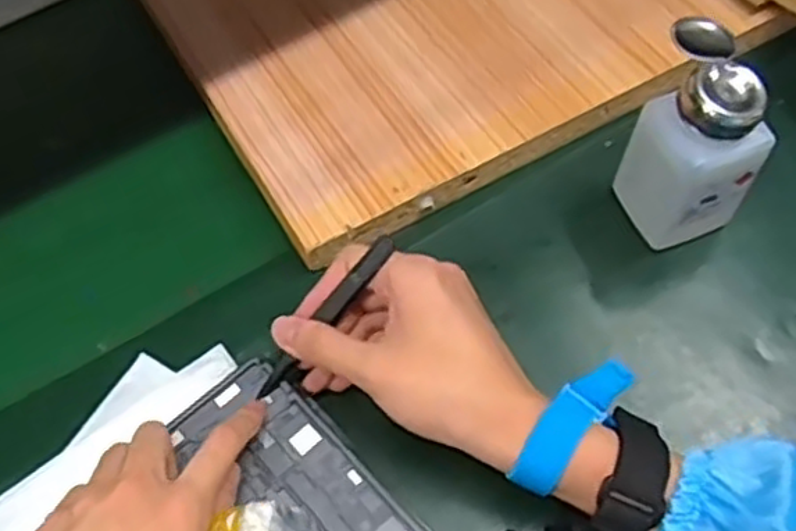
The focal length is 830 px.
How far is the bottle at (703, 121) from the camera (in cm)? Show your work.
Edge pixels: (733, 36), (650, 248)
Real span ≈ 12.3 cm
Span in pixels = √((733 − 650)² + (248 − 36)²) = 228 px
Depth = focal length × real span ÷ span in pixels = 830 × 12.3 ÷ 228 = 44.8 cm
